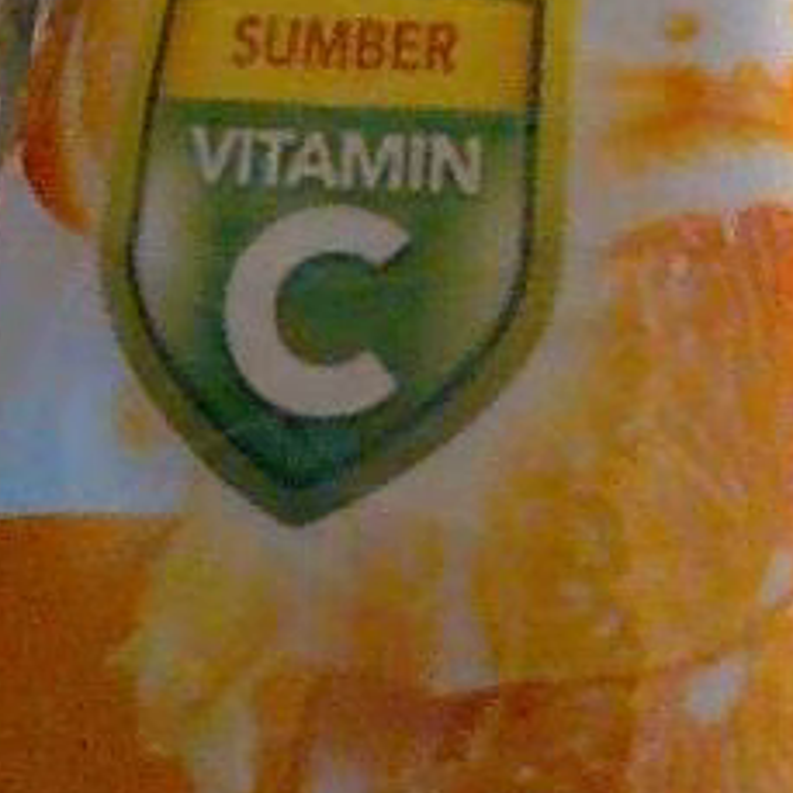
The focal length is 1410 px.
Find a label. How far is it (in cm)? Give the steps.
Position in the image: (320, 271)
Edge pixels: (113, 217), (555, 247)
Size in the image = √((555 - 113)² + (247 - 217)²) = 443 px
True size ≈ 2.0 cm
Distance = focal length × true size / size in the image = 1410 × 2.0 / 443 = 6.4 cm
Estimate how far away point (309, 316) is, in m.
0.06
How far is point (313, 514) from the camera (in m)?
0.06
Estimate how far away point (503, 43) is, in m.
0.06
